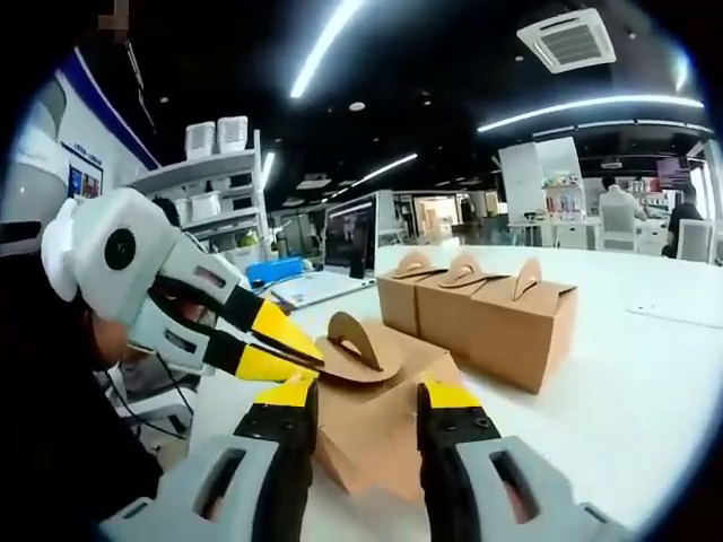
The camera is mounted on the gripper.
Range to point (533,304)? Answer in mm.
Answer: 171
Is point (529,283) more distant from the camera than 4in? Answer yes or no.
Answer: Yes.
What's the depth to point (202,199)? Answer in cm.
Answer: 174.5
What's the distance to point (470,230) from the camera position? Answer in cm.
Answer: 476.8
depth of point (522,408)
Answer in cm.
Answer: 15.2
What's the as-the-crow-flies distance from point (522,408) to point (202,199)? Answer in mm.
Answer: 2434
